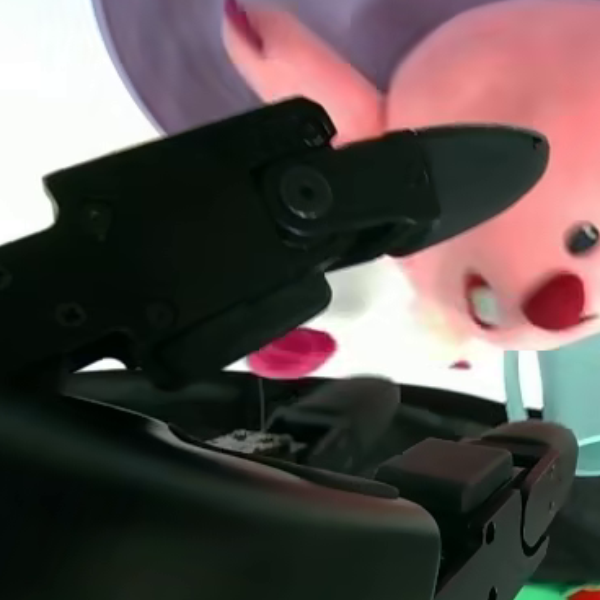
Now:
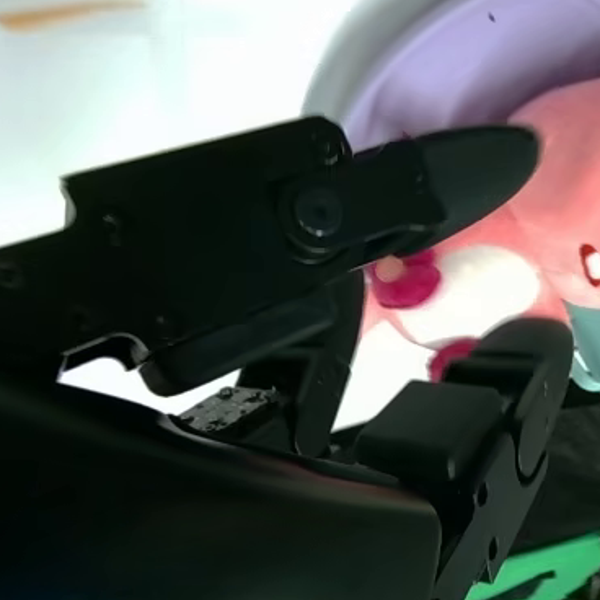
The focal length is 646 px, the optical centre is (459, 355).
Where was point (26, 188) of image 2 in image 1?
out of view
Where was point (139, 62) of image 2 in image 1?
out of view
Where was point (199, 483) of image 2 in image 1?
on the gripper
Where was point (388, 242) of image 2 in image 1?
on the gripper
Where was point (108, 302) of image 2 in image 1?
on the gripper
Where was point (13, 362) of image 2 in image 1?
on the gripper
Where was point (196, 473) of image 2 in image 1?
on the gripper
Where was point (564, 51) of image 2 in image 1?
out of view
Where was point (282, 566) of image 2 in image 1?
on the gripper
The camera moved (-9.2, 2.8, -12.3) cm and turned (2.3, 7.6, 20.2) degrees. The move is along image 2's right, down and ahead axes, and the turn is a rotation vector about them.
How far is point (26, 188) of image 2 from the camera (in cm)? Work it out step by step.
Match in image 1: out of view, so can't triangulate
Depth ≈ 25.7 cm
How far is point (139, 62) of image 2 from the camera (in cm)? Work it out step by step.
Match in image 1: out of view, so can't triangulate
Depth ≈ 23.8 cm
